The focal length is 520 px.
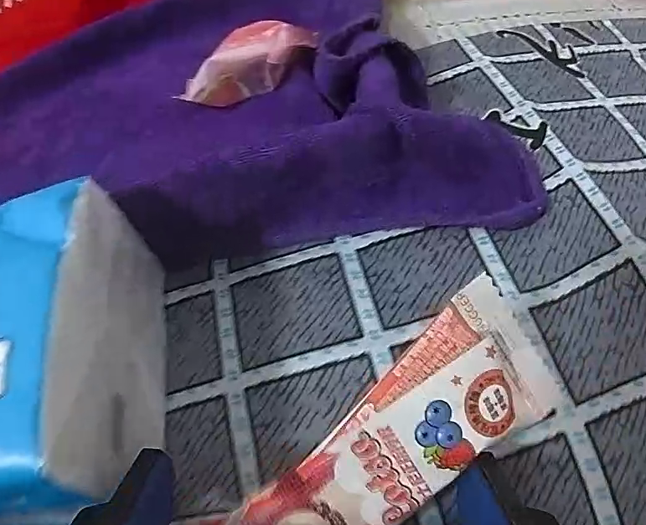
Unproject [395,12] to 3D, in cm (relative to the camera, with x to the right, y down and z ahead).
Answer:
(4.2, -14.7, 27.6)

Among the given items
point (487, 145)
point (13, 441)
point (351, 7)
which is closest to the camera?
point (13, 441)

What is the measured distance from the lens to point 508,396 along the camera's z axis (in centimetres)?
10.5

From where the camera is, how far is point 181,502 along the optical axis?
124 mm

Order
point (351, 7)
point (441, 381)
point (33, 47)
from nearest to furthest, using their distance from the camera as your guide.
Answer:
1. point (441, 381)
2. point (351, 7)
3. point (33, 47)

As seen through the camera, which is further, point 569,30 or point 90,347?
point 569,30

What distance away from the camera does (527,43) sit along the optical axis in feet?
0.715

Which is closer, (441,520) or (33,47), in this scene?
(441,520)

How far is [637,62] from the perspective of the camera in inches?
8.03

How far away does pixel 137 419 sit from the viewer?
4.86 inches

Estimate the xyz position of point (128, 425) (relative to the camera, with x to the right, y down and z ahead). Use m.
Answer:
(-0.048, 0.040, 0.117)

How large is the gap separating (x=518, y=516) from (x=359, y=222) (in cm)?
10.8

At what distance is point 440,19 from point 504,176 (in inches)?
5.75

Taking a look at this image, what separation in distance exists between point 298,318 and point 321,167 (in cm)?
4.6

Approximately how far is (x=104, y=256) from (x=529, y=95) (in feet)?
0.562

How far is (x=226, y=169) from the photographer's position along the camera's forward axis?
0.149 m

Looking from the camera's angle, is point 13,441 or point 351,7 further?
point 351,7

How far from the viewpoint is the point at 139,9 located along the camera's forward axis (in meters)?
0.284

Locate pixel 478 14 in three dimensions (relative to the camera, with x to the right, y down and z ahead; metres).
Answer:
(0.085, -0.140, 0.255)

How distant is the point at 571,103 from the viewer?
189 mm

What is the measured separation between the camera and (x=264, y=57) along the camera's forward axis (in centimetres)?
21.1

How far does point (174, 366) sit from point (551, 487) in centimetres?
11.3

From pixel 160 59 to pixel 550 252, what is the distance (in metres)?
0.245
